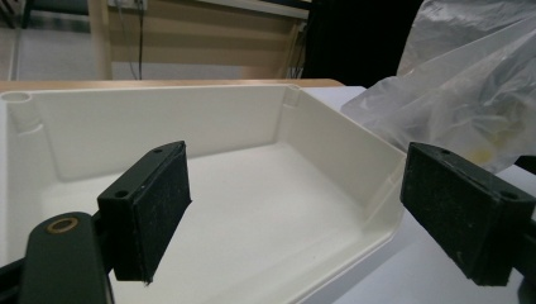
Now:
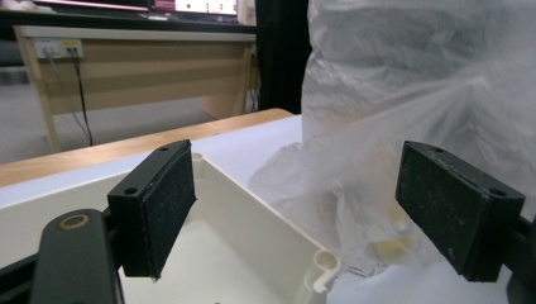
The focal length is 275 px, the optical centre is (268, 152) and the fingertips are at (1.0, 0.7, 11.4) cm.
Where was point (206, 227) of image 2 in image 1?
[288, 147]
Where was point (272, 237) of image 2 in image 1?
[359, 151]
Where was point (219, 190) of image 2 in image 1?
[310, 116]
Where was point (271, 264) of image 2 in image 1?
[352, 173]
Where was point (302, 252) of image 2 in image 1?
[388, 159]
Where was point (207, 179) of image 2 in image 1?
[301, 106]
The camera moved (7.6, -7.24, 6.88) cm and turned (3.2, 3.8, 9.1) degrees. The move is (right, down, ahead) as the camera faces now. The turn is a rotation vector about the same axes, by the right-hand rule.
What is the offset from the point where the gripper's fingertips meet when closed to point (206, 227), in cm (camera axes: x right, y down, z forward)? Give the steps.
Match in image 1: (288, 147)
Lens distortion: small
With the camera's turn undone = (288, 147) rotated by (-3.2, -3.8, -9.1) degrees = (270, 161)
Shift in y = 161 - 227 = -66 px
Pixels from centre = 161 - 152 = 9 px
Depth = (focal length * move down - pixels from centre * move ahead) / shift = (275 * (-7.24) - 9 * 6.88) / (-66) = (-1991 - 61.92) / (-66) = -2052.92 / (-66) = 31.1 cm
Right of the camera = (x - centre x) * depth / focal length = (206 - 268) * 31.1 / 275 = -7.0 cm
Down from the camera = (y - centre y) * depth / focal length = (227 - 152) * 31.1 / 275 = 8.5 cm
Offset = (right, down, depth) - fingertips = (-7.0, 8.5, 31.1) - (1.0, 0.7, 11.4) = (-8.0, 7.8, 19.7) cm
Between the fingers? no
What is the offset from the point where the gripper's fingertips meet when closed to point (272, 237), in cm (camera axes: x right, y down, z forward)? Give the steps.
Match in image 1: (359, 151)
Lens distortion: small
With the camera's turn undone = (359, 151) rotated by (-3.2, -3.8, -9.1) degrees = (339, 153)
Shift in y = 153 - 237 = -84 px
Pixels from centre = 153 - 152 = 1 px
Depth = (focal length * move down - pixels from centre * move ahead) / shift = (275 * (-7.24) - 1 * 6.88) / (-84) = (-1991 - 6.88) / (-84) = -1997.88 / (-84) = 23.8 cm
Right of the camera = (x - centre x) * depth / focal length = (272 - 268) * 23.8 / 275 = 0.3 cm
Down from the camera = (y - centre y) * depth / focal length = (237 - 152) * 23.8 / 275 = 7.4 cm
Offset = (right, down, depth) - fingertips = (0.3, 7.4, 23.8) - (1.0, 0.7, 11.4) = (-0.7, 6.7, 12.4) cm
Between the fingers? no
